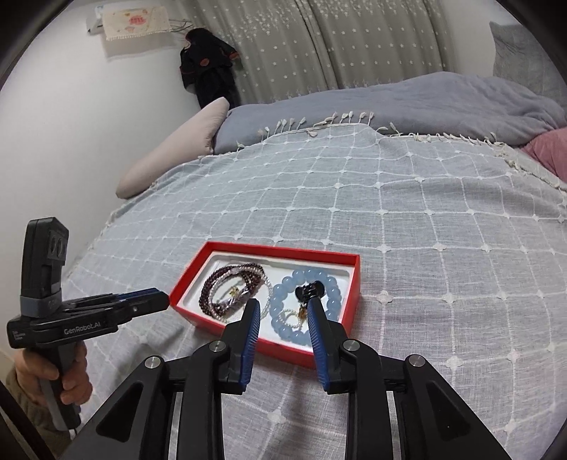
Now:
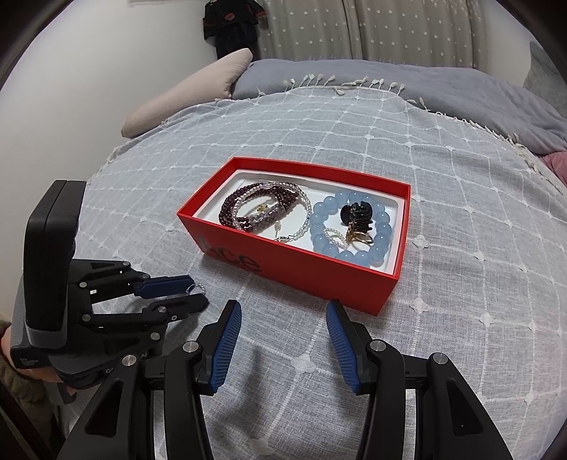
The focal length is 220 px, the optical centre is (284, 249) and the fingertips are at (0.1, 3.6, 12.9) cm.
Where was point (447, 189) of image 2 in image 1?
[416, 229]
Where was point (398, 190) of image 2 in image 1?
[349, 260]
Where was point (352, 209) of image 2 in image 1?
[303, 290]
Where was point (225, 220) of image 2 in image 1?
[204, 305]
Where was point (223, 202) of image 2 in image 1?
[202, 286]
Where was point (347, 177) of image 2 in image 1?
[303, 255]
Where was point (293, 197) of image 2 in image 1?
[257, 280]
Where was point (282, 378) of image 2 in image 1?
[262, 427]
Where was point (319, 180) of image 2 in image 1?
[279, 260]
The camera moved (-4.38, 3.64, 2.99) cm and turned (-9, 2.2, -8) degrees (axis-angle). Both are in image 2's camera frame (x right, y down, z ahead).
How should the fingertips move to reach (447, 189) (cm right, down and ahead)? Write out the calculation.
In image 1: (416, 229)
Lens distortion: too large to triangulate
Depth ≈ 21.7 cm
Right of the camera ≈ 20.9 cm
Down from the camera ≈ -7.7 cm
From the fingertips = (right, down, depth) − fingertips = (20.9, -7.7, 21.7) − (0.1, 3.6, 12.9) = (20.8, -11.3, 8.8) cm
Between the fingers? no
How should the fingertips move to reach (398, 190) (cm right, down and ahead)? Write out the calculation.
In image 1: (349, 260)
Lens distortion: too large to triangulate
Depth ≈ 15.9 cm
Right of the camera ≈ 9.3 cm
Down from the camera ≈ -4.8 cm
From the fingertips = (right, down, depth) − fingertips = (9.3, -4.8, 15.9) − (0.1, 3.6, 12.9) = (9.2, -8.4, 3.0) cm
Between the fingers? no
